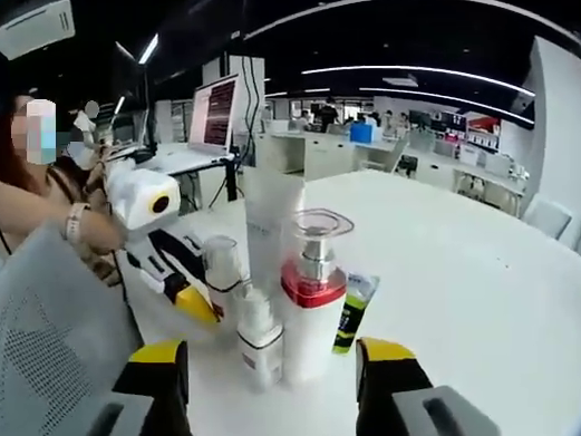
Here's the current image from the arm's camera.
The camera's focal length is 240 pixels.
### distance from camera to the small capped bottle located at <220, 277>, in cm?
19.3

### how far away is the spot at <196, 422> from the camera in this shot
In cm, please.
13.5

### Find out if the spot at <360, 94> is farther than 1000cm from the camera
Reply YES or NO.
NO

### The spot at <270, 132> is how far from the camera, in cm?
364.7

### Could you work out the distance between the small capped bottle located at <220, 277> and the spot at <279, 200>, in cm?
8.8

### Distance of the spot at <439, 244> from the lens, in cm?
44.4

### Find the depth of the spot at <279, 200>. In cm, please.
16.4

